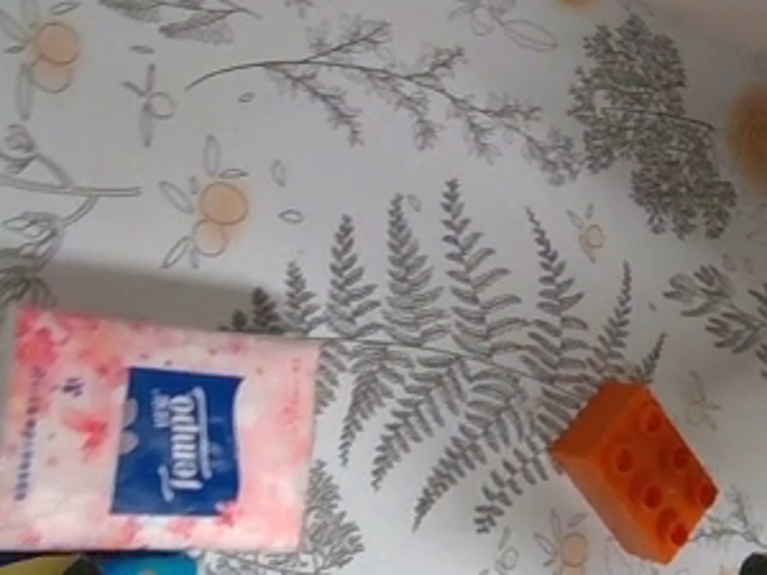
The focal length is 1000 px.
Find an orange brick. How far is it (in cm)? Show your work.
Location: (625, 453)
Opposite edges: (586, 404), (689, 538)
Apparent span = sqrt((689 - 586)^2 + (538 - 404)^2) = 169 px
Actual span ≈ 5.1 cm
Distance = focal length * actual span / apparent span = 1000 * 5.1 / 169 = 30.2 cm
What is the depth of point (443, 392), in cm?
29.4
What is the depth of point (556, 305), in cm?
31.7
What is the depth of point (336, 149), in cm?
28.2
